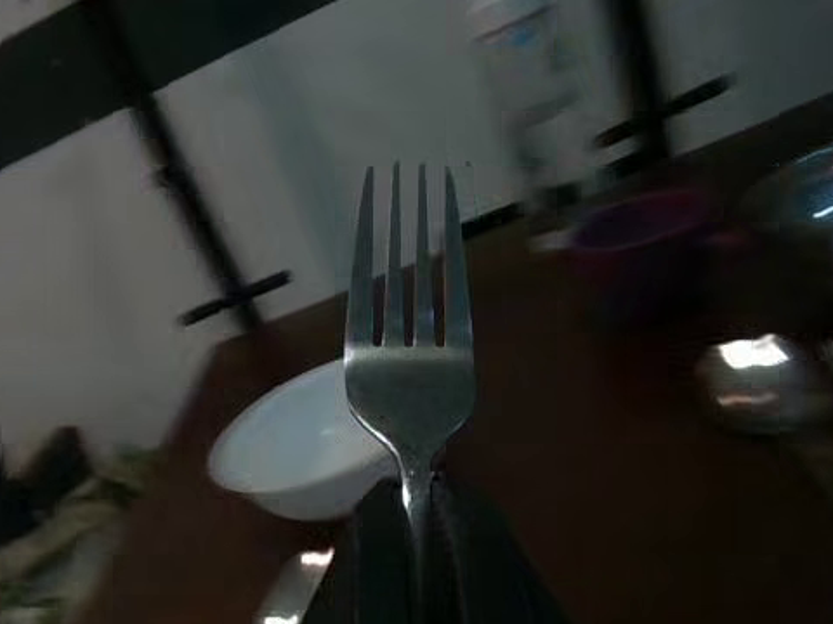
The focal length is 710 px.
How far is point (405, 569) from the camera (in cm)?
8.3
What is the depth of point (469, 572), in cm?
8.1
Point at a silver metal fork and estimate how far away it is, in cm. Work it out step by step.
Position in the image: (410, 390)
Edge pixels: (346, 370), (473, 362)
Size in pixels = sqrt((473 - 346)**2 + (370 - 362)**2) = 127 px
Real size ~ 2.3 cm
Distance from the camera = focal length * real size / size in pixels = 710 * 2.3 / 127 = 12.9 cm
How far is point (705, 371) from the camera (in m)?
0.442
